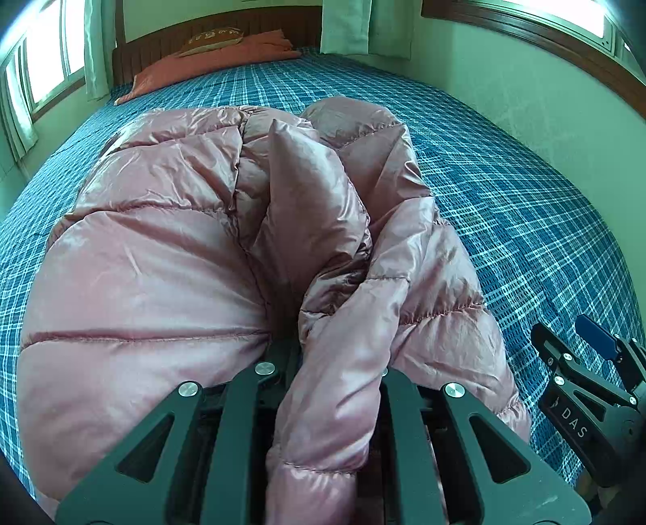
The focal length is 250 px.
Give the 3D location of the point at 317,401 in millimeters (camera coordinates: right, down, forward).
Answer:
(-2, 39, 62)

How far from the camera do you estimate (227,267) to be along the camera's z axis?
0.13 meters

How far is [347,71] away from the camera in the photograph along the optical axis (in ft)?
2.37

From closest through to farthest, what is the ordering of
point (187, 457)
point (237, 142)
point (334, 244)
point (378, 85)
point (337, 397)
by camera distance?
1. point (187, 457)
2. point (337, 397)
3. point (334, 244)
4. point (237, 142)
5. point (378, 85)

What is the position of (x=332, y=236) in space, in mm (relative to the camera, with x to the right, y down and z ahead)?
(4, -12, 106)

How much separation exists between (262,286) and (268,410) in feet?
0.26

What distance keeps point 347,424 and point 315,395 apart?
13 mm

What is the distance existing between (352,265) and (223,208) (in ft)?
0.30

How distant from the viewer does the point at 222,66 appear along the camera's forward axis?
795mm

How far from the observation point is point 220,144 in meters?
0.15

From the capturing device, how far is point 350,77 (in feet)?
2.05

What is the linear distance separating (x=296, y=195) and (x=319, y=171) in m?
0.01

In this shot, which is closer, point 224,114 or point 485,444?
point 485,444

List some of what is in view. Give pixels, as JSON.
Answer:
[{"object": "pink quilted puffer jacket", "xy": [194, 258]}, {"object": "wooden headboard", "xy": [250, 28]}, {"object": "blue plaid bed", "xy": [525, 210]}]

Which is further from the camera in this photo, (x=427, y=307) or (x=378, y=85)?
(x=378, y=85)

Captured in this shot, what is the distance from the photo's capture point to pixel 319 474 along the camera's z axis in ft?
0.16

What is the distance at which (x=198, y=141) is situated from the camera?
0.487 ft

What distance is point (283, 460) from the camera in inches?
2.00
